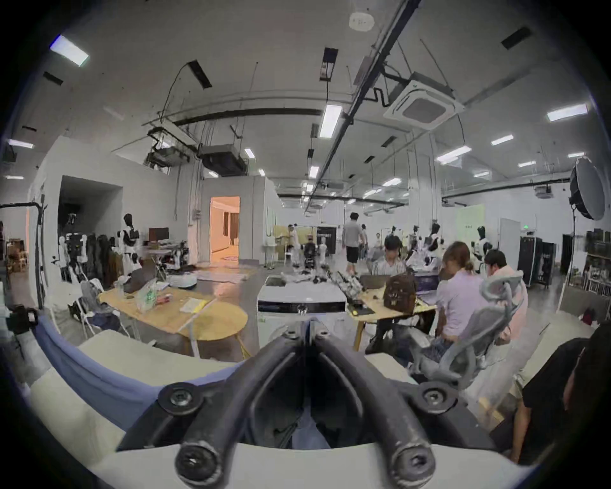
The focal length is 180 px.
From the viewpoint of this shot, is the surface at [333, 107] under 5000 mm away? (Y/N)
Y

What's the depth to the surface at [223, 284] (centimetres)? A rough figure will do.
370 cm or so.

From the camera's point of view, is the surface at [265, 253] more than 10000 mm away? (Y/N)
N

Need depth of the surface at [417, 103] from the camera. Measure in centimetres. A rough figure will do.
Its depth is about 178 cm.

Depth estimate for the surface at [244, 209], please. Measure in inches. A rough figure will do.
Around 226 in.

